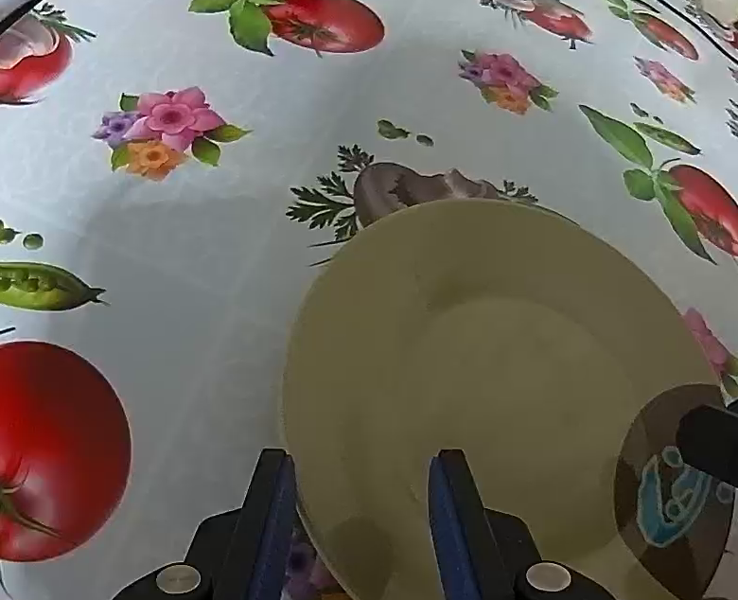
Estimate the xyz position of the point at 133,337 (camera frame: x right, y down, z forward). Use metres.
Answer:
(-0.072, 0.011, 0.168)

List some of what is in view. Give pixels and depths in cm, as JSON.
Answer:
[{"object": "plates", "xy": [495, 386], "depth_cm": 16.6}]

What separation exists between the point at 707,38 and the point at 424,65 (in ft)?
1.343

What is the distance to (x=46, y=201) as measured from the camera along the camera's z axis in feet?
0.605

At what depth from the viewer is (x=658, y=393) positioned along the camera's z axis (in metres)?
0.175

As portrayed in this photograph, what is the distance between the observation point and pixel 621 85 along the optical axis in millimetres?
338

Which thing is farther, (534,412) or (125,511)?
(534,412)

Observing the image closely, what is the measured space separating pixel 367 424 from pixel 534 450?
5.2cm

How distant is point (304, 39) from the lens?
269 millimetres

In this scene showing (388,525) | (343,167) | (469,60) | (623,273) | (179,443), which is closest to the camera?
(388,525)

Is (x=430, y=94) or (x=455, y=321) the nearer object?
(x=455, y=321)

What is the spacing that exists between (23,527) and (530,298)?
6.57 inches

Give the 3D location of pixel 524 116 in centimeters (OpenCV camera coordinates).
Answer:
(8.0, -9.4, 28.2)

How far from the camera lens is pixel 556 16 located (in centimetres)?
37.3

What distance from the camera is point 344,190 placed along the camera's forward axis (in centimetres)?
22.1

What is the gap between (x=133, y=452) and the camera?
0.491 ft

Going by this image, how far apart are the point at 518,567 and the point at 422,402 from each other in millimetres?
79

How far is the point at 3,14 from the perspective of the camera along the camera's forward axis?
25.3 centimetres
